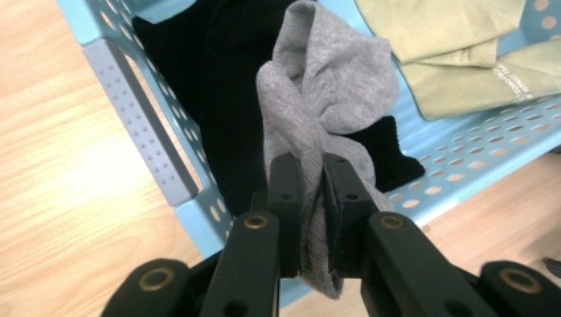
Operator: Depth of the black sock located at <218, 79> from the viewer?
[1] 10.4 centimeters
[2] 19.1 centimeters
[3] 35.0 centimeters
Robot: 2
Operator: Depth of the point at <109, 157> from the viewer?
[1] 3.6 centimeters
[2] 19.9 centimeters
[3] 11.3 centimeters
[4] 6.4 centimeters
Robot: 2
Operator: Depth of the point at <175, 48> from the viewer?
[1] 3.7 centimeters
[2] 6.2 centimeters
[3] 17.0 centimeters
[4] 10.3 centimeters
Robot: 3
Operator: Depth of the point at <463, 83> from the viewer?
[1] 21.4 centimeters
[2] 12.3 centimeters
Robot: 1
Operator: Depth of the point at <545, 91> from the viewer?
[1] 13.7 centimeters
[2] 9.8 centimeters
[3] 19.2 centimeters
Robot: 3
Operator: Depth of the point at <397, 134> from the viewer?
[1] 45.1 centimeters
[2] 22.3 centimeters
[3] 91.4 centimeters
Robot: 2
